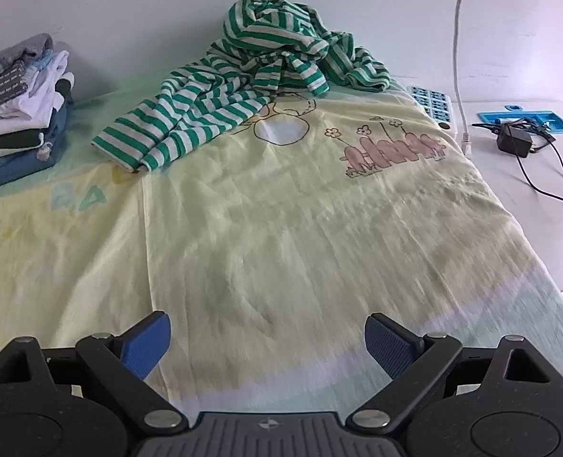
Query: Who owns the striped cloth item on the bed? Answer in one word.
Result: Unknown
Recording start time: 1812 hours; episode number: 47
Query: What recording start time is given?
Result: The recording start time given is 1812 hours.
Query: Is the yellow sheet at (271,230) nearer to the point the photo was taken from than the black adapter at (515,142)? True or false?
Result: True
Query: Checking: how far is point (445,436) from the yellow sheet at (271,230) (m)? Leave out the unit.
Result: 0.262
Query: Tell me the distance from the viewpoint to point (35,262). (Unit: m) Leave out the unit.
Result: 0.298
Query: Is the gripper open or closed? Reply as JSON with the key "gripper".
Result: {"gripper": "open"}
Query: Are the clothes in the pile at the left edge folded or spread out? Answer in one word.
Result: Folded
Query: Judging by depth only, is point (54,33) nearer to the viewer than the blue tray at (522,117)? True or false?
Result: True
